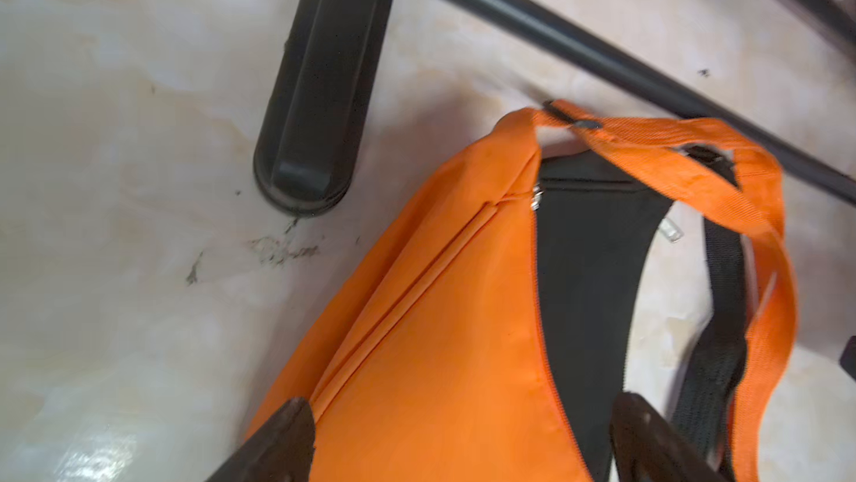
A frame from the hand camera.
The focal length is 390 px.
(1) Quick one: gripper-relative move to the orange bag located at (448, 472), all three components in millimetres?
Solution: left: 4; down: 80; forward: 35
